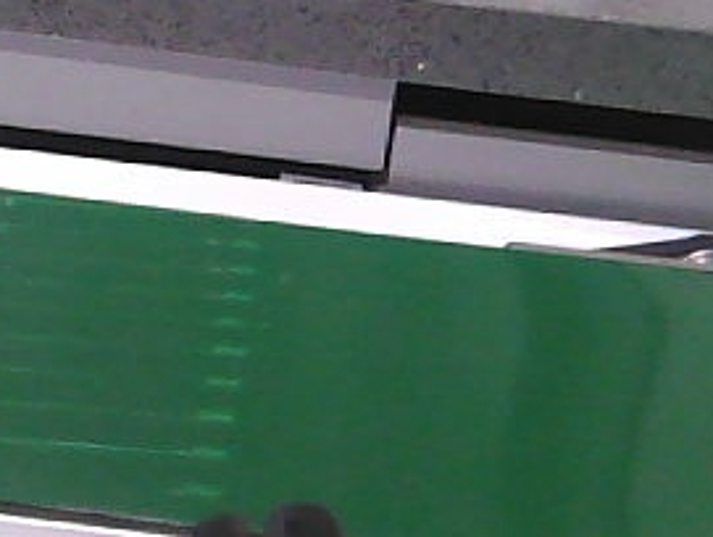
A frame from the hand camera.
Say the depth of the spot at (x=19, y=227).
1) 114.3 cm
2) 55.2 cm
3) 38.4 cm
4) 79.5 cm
3
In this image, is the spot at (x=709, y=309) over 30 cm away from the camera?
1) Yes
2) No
1
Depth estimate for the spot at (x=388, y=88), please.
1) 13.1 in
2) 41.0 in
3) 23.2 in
3
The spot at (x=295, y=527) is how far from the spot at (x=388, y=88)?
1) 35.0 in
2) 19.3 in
2
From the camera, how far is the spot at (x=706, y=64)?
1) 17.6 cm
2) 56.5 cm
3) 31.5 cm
2
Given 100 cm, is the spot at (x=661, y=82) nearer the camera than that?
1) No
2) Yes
2
